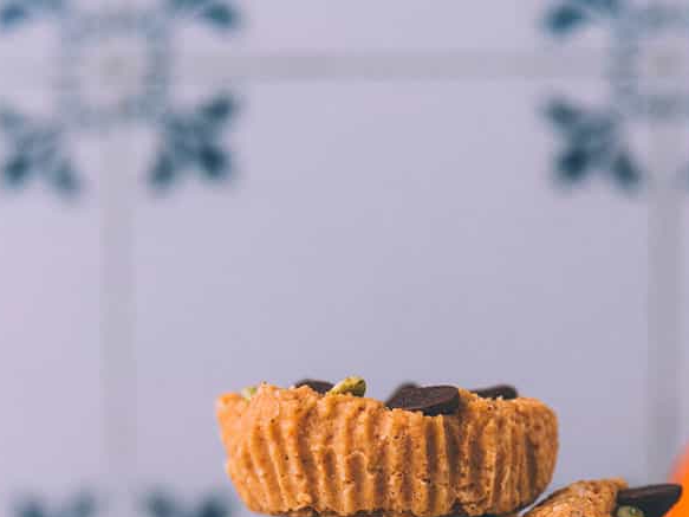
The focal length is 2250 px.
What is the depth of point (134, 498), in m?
0.67
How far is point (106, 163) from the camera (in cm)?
66.0
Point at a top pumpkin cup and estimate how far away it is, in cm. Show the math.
Location: (387, 453)
Endpoints: (225, 447), (557, 456)
Size in the image = √((557 - 225)² + (456 - 447)²) = 332 px
True size ≈ 5.9 cm
Depth = focal length · true size / size in the image = 2250 · 5.9 / 332 = 40.0 cm
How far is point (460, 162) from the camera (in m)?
0.66
